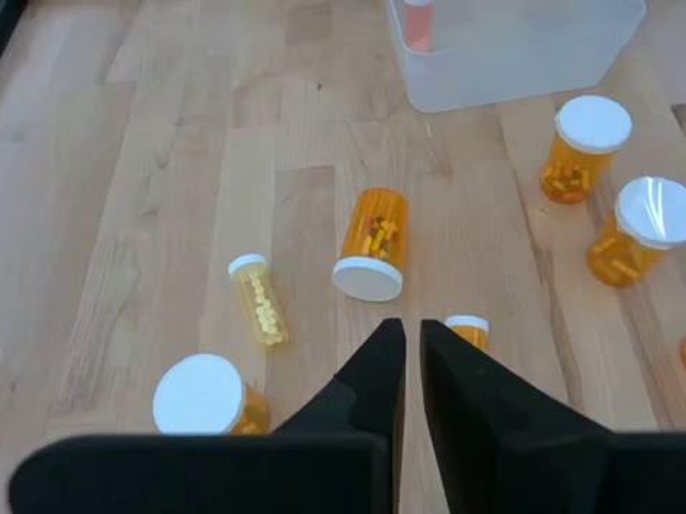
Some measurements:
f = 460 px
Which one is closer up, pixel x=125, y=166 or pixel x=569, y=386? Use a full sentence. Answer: Looking at pixel x=125, y=166 and pixel x=569, y=386, the camera sits closer to pixel x=569, y=386.
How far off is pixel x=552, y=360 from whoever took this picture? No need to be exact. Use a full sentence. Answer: Along the camera's viewing axis, pixel x=552, y=360 is 280 mm out.
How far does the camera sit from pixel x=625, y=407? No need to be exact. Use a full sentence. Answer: The depth of pixel x=625, y=407 is 261 mm.
